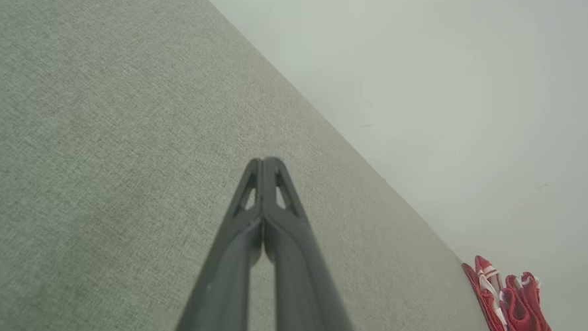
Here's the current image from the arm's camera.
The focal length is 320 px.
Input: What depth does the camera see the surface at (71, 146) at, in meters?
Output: 0.160 meters
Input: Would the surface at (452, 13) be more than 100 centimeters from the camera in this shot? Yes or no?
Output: no
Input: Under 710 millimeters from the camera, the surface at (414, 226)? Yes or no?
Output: yes
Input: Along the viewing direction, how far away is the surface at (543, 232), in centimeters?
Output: 85.6 centimeters
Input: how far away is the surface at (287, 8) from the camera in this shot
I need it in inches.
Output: 22.6 inches
